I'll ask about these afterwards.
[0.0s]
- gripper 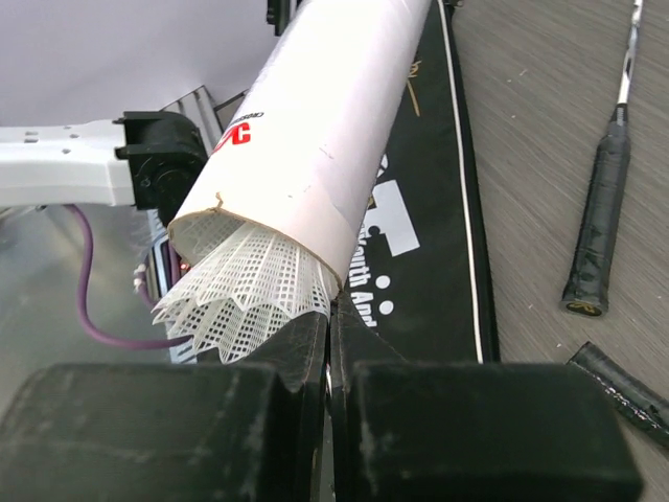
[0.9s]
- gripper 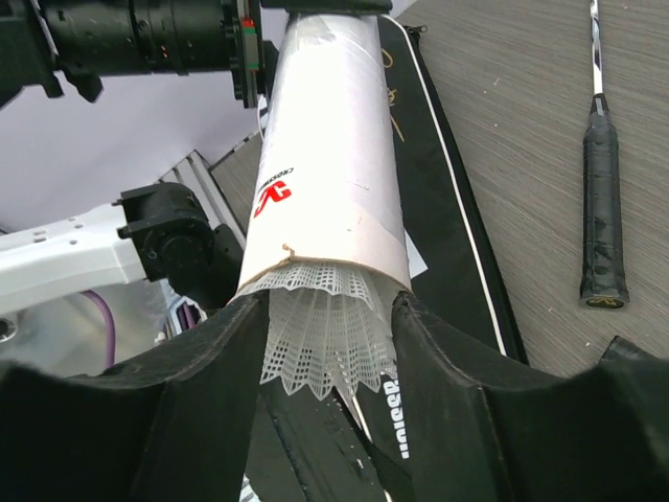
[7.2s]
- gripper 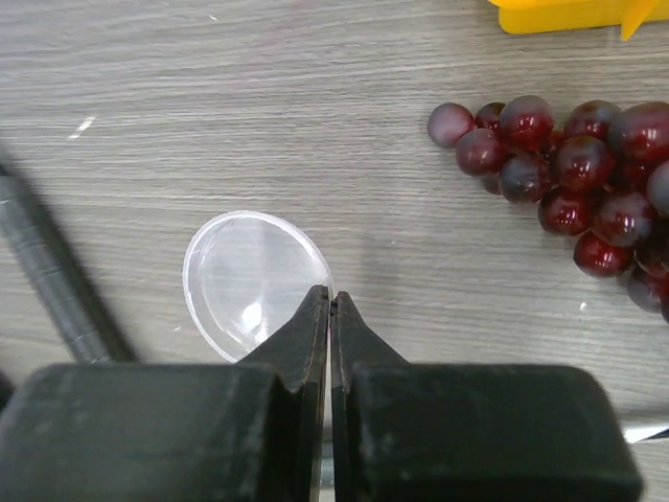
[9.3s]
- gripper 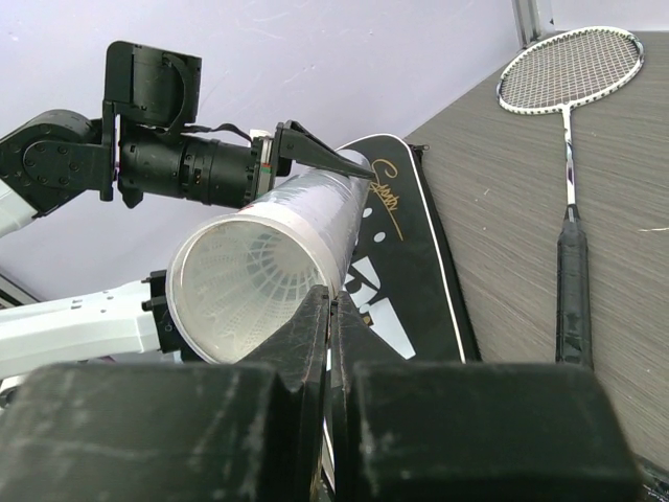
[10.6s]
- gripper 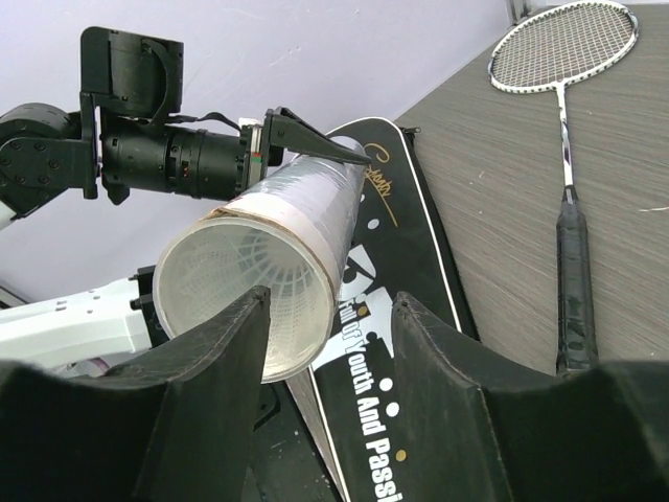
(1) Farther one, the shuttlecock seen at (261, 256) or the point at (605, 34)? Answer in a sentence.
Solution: In terms of distance to the camera, between the shuttlecock seen at (261, 256) and the point at (605, 34) the larger belongs to the point at (605, 34).
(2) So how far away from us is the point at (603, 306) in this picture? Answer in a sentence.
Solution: From the viewpoint of this photo, the point at (603, 306) is 33.0 centimeters away.
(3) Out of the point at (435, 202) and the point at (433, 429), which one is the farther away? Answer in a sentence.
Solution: Of the point at (435, 202) and the point at (433, 429), the more distant from the viewpoint is the point at (435, 202).
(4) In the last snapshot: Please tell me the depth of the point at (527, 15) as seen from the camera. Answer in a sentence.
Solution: The point at (527, 15) sits 77.4 centimeters from the camera.
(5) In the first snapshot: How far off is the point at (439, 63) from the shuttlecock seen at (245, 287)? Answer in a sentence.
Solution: From the shuttlecock seen at (245, 287) to the point at (439, 63) it is 42.1 centimeters.
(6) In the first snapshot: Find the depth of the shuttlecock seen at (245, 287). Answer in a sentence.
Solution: The depth of the shuttlecock seen at (245, 287) is 12.7 centimeters.
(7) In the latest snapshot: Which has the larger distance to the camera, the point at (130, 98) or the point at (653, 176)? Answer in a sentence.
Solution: Ranking the point at (130, 98) and the point at (653, 176) by depth, the farther comes out as the point at (653, 176).
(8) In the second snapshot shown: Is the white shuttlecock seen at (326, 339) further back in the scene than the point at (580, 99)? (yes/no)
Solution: no
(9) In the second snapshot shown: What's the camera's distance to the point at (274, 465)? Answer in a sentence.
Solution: The point at (274, 465) appears at a camera distance of 33.8 centimeters.
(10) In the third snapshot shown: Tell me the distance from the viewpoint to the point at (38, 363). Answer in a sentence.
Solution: Measured from the camera, the point at (38, 363) is 27.9 centimeters away.
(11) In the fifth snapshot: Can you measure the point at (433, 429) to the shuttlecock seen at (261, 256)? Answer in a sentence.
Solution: The shuttlecock seen at (261, 256) lies at a distance from the point at (433, 429) of about 12.2 centimeters.
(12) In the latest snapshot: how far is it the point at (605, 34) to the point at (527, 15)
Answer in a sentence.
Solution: As the crow flies, the point at (605, 34) to the point at (527, 15) is 25.2 centimeters.
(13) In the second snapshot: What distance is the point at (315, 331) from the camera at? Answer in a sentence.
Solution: The picture puts the point at (315, 331) at a depth of 16.4 centimeters.
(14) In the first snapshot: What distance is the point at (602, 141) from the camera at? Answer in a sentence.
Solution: The z-distance from the camera to the point at (602, 141) is 34.4 centimeters.
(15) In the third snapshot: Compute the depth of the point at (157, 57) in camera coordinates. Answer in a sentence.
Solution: The camera is separated from the point at (157, 57) by 24.9 centimeters.
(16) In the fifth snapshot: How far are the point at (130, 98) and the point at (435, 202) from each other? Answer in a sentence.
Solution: Measured point to point, the point at (130, 98) and the point at (435, 202) are 35.3 centimeters apart.
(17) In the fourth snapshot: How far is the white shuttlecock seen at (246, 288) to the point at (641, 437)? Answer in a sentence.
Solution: The Euclidean distance from the white shuttlecock seen at (246, 288) to the point at (641, 437) measures 17.0 centimeters.
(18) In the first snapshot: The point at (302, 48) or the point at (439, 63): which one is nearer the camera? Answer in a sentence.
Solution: From the camera's viewpoint, the closer of the point at (302, 48) and the point at (439, 63) is the point at (302, 48).
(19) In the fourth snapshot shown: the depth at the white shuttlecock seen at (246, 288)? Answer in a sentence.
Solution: The range from the camera to the white shuttlecock seen at (246, 288) is 18.8 centimeters.
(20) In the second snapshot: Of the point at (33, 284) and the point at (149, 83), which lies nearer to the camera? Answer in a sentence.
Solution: The nearer to the camera, of the point at (33, 284) and the point at (149, 83), is the point at (33, 284).
